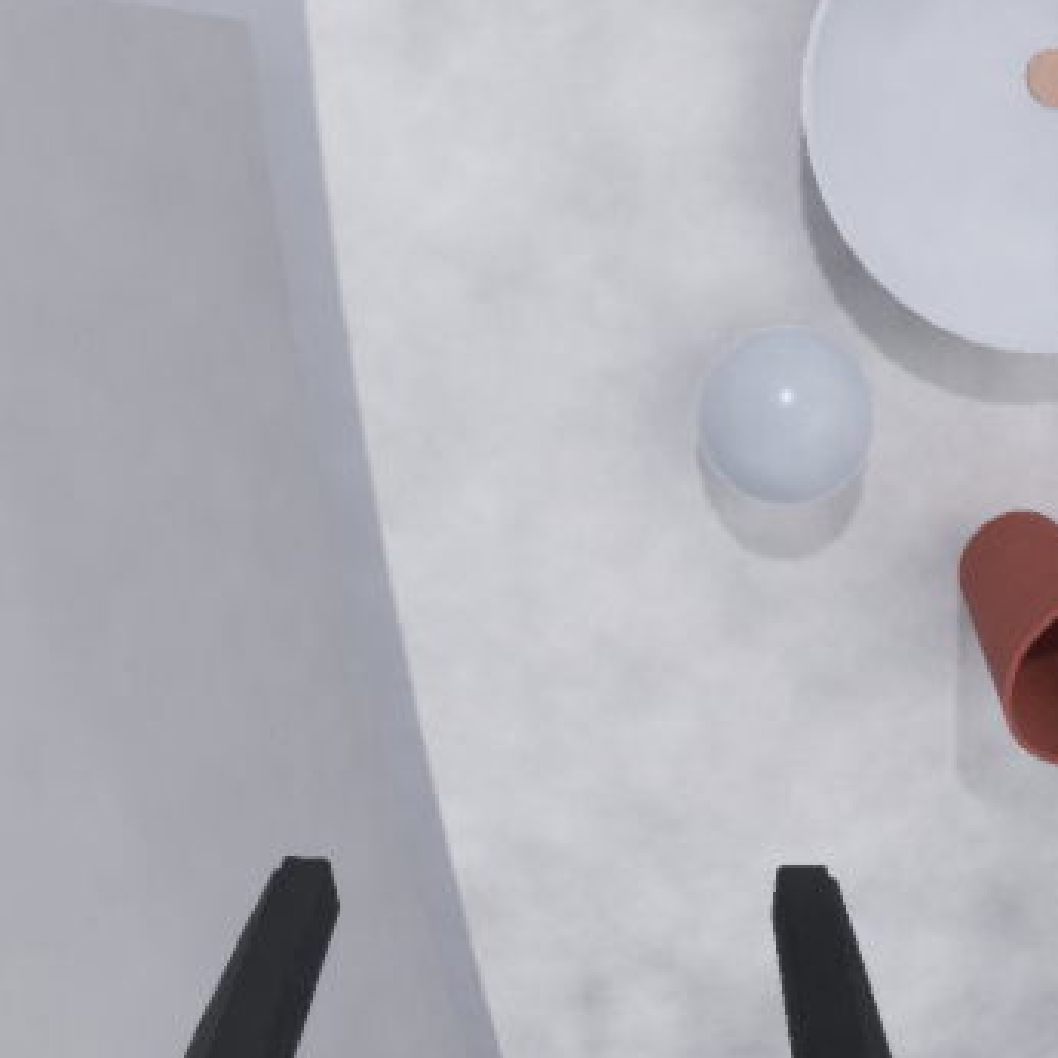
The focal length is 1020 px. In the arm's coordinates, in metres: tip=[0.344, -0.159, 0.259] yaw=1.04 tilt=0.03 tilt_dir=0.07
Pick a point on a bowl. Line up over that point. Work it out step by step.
Bowl: pixel (1016, 170)
Going straight down, the gripper lands at: (593, 348)
Gap right in the picture ≈ 0.162 m
Gap up in the picture ≈ 0.080 m
Picture right, in the arm's axes = (cos(yaw), sin(yaw)) = (cos(1.04), sin(1.04)) = (0.506, 0.862)
Picture up, in the arm's axes = (-sin(yaw), cos(yaw)) = (-0.862, 0.506)
Move = gap right × picture right + gap up × picture up = 0.162 × (0.506, 0.862) + 0.080 × (-0.862, 0.506) = (0.013, 0.180) m
New position = tip + move = (0.344, -0.159) + (0.013, 0.180) = (0.357, 0.021) m
Distance to move = √(0.013² + 0.180²) = 0.180 m
Lined up before moving (within 0.02 m)? 0.180 ≥ 0.02, so no
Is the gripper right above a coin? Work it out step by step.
Coin: pixel (1053, 78)
Going straight down, the gripper lands at: (593, 348)
Gap right in the picture ≈ 0.173 m
Gap up in the picture ≈ 0.118 m
Picture right, in the arm's axes = (cos(yaw), sin(yaw)) = (cos(1.04), sin(1.04)) = (0.506, 0.862)
Picture up, in the arm's axes = (-sin(yaw), cos(yaw)) = (-0.862, 0.506)
Move = gap right × picture right + gap up × picture up = 0.173 × (0.506, 0.862) + 0.118 × (-0.862, 0.506) = (-0.014, 0.209) m
New position = tip + move = (0.344, -0.159) + (-0.014, 0.209) = (0.330, 0.050) m
Distance to move = √((-0.014)² + 0.209²) = 0.209 m
Lined up (within 0.02 m)? 0.209 ≥ 0.02, so no
